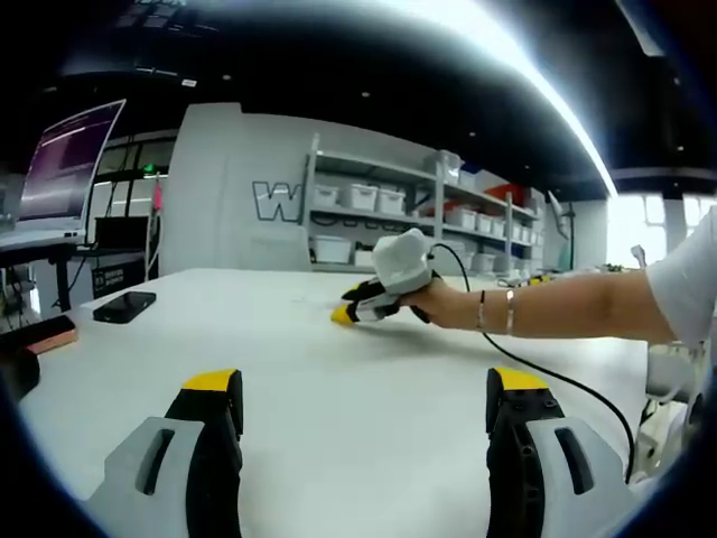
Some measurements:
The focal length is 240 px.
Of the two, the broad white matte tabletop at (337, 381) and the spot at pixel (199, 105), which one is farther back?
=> the spot at pixel (199, 105)
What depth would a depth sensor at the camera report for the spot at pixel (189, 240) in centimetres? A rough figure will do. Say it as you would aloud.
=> two hundred forty-four centimetres
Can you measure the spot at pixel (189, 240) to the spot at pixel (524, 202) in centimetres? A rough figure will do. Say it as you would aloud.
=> six hundred fifty-two centimetres
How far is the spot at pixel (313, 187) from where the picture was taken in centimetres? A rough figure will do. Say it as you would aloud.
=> two hundred fifty-nine centimetres
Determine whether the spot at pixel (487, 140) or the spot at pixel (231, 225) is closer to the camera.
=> the spot at pixel (231, 225)
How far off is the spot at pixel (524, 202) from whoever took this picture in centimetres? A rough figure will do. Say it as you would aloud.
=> four hundred fifty-one centimetres
